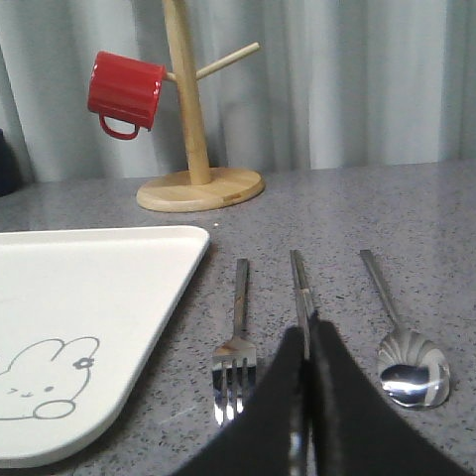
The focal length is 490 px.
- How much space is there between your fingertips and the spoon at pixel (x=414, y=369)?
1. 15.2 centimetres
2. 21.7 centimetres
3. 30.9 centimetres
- 1
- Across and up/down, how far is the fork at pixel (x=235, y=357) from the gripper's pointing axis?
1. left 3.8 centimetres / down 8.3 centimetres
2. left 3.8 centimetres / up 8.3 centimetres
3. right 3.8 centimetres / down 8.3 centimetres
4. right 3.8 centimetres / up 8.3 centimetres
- 1
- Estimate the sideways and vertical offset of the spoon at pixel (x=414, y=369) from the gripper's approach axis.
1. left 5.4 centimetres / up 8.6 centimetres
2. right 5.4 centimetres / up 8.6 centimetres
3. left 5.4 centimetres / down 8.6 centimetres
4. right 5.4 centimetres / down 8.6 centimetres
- 4
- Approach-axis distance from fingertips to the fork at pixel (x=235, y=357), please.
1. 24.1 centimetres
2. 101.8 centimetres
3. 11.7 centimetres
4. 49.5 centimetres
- 3
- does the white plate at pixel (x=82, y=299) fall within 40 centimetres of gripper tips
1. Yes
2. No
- 1
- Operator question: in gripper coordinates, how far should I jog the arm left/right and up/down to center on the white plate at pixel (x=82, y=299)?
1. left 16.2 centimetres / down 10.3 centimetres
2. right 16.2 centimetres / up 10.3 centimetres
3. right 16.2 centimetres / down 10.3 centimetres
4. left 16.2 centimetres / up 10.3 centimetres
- 1
